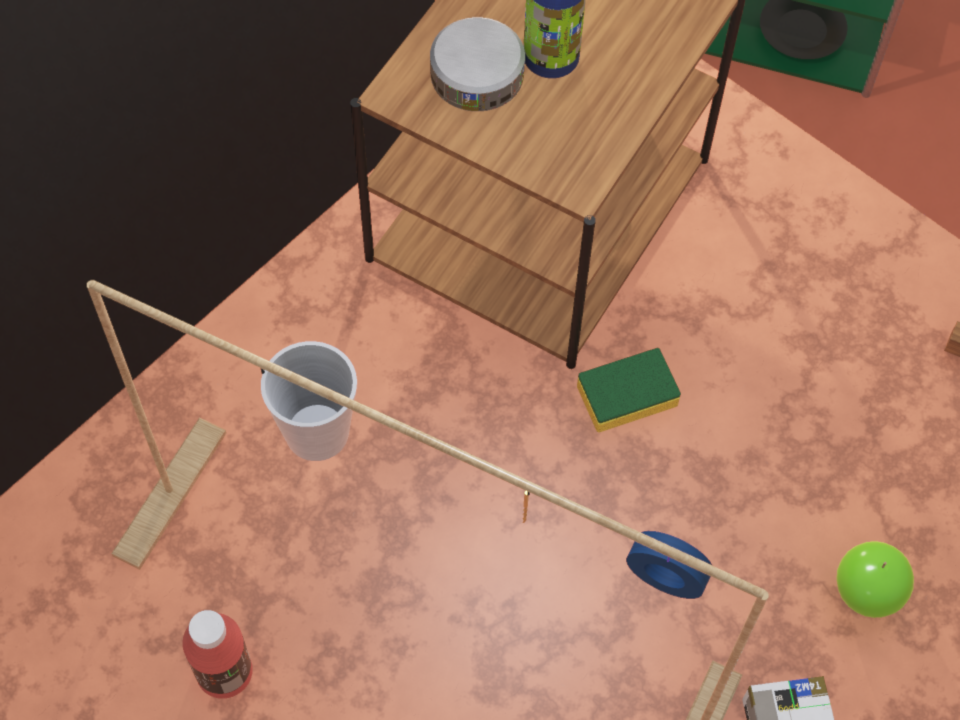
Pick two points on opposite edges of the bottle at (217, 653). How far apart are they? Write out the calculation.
Physical size ≈ 5.0 cm
Opposite edges: (190, 665), (244, 642)
Apparent size = √((244 - 190)² + (665 - 642)²) = 59 px
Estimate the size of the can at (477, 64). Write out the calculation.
Physical size ≈ 8.3 cm
Opposite edges: (430, 64), (524, 64)
Apparent size = 524 - 430 = 94 px
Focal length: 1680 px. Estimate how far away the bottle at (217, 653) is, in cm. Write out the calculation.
Depth = focal length · physical size / apparent size = 1680 · 5.0 / 59 = 142.4 cm
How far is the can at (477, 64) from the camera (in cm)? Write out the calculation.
Depth = focal length · physical size / apparent size = 1680 · 8.3 / 94 = 148.3 cm
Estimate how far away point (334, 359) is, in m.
1.272
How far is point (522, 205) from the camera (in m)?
1.618
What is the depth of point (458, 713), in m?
1.526
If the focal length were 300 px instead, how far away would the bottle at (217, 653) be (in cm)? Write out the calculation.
Depth = focal length · physical size / apparent size = 300 · 5.0 / 59 = 25.4 cm
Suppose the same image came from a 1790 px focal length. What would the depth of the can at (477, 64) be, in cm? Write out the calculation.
Depth = focal length · physical size / apparent size = 1790 · 8.3 / 94 = 158.1 cm
